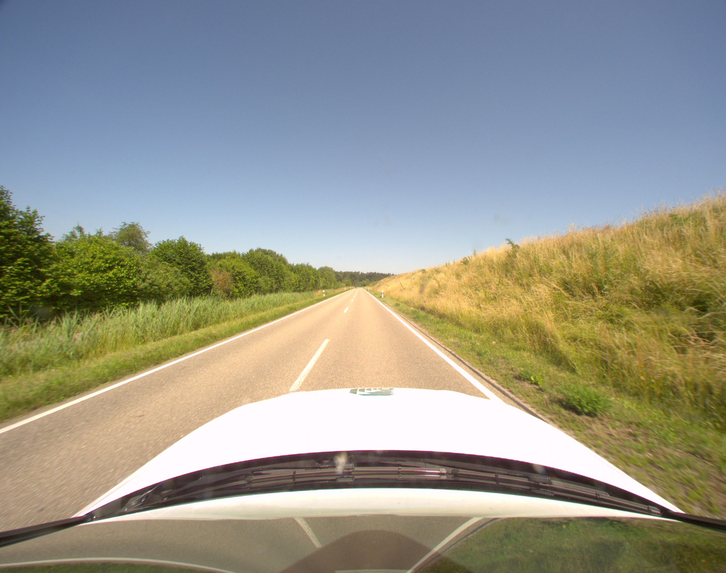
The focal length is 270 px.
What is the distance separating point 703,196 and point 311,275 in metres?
58.9

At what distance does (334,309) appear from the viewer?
704 inches

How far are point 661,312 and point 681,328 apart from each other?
609mm

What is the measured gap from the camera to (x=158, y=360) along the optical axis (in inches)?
221

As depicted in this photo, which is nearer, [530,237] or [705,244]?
[705,244]

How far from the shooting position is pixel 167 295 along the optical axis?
16.7 metres

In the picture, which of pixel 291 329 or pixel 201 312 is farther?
pixel 201 312

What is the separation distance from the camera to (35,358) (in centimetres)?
571

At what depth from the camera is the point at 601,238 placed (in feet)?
38.4

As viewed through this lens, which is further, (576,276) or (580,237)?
(580,237)

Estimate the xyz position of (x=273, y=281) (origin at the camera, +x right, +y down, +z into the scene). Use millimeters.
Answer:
(-12716, -400, 36403)

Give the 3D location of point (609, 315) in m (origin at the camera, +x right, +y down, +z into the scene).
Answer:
(5.72, 0.72, 6.43)

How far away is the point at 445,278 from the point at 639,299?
15.5 m

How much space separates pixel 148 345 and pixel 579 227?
19.4m

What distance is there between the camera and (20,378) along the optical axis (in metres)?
4.78

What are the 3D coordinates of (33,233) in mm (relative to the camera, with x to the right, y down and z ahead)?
(-12688, -1916, 10309)

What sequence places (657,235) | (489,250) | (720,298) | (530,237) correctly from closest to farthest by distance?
(720,298)
(657,235)
(530,237)
(489,250)

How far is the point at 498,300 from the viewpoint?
1006 cm

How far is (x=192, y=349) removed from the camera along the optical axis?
6.70 meters

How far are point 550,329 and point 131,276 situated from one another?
18.4 metres

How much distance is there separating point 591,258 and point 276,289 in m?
37.0

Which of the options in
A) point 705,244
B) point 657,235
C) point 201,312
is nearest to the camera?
point 705,244

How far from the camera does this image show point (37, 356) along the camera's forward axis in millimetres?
5611
